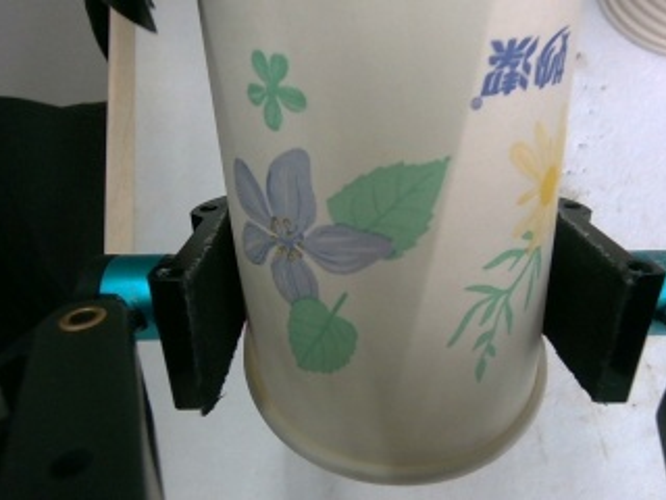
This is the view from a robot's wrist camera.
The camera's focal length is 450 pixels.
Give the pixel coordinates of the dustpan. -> I don't see any dustpan in this image.
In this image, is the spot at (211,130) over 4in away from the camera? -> Yes
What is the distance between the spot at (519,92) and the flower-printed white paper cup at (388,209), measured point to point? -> About 1in
